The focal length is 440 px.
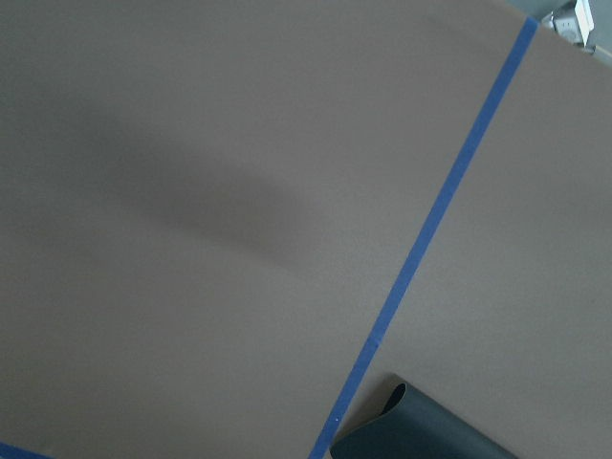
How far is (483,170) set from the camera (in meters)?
0.309

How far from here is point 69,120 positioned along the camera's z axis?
26.5 centimetres

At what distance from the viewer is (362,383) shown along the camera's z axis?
317mm

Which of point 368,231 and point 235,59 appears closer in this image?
point 235,59

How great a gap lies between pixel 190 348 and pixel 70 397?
0.083m

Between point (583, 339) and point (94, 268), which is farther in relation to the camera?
point (583, 339)

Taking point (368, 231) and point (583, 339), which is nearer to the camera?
point (368, 231)

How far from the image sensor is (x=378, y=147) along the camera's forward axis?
29.6cm

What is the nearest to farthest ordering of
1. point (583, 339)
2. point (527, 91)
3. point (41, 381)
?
1. point (41, 381)
2. point (527, 91)
3. point (583, 339)

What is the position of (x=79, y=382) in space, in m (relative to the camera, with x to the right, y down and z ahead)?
(-0.147, 0.101, 0.287)

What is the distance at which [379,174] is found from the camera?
298mm

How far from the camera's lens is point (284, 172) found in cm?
28.9

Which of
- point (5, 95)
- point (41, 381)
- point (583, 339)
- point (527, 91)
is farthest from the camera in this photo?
point (583, 339)

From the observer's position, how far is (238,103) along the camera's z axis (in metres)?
0.278

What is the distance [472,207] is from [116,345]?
0.851 ft

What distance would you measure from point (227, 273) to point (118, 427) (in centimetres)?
12.7

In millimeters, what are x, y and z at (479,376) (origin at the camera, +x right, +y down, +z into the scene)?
(130, 111, 330)

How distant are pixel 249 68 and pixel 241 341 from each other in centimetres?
17.9

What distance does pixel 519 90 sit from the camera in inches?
12.02

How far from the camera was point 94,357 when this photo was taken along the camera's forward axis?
28.6 centimetres

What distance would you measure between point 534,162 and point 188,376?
0.929 ft

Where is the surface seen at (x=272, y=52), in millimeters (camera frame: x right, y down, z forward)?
(-21, -111, 277)

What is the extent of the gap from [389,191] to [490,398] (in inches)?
7.01
